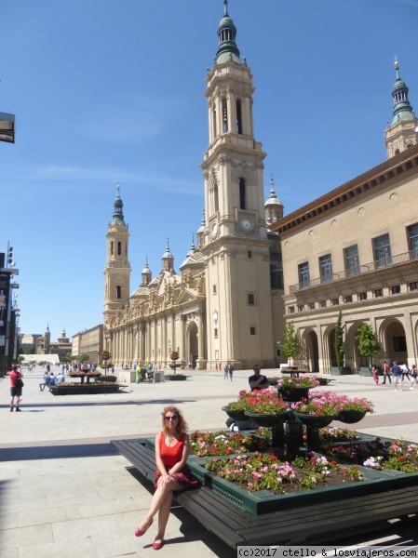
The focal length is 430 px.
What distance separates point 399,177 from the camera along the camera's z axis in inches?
1419

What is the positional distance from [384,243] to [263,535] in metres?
37.4

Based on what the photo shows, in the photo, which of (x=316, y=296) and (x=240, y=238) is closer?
(x=316, y=296)

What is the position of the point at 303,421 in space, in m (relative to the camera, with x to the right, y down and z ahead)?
(1.44, 2.17, 6.54)

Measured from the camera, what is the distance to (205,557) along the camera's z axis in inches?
181

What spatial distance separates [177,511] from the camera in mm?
6027

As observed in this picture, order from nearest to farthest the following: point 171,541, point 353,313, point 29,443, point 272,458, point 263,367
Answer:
point 171,541, point 272,458, point 29,443, point 353,313, point 263,367

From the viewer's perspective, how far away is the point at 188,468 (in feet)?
19.0

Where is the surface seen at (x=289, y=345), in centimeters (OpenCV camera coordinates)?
(874, 727, 4706)

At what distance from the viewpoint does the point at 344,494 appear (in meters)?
5.15

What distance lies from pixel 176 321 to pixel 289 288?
94.9ft

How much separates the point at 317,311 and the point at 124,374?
2046 centimetres

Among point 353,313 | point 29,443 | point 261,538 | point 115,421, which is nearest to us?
point 261,538

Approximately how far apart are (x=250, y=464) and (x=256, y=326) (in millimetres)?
50898

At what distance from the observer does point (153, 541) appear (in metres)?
4.99

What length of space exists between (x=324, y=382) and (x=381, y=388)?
3.55 metres

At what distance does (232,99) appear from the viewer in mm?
61500

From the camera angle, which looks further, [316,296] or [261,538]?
[316,296]

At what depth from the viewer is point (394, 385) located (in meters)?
27.4

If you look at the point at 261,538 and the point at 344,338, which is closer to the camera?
the point at 261,538

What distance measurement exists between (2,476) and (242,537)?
5392 millimetres

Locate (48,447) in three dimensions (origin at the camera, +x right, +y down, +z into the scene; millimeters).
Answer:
(-3713, 3918, 9992)

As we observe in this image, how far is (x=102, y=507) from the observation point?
19.8 feet
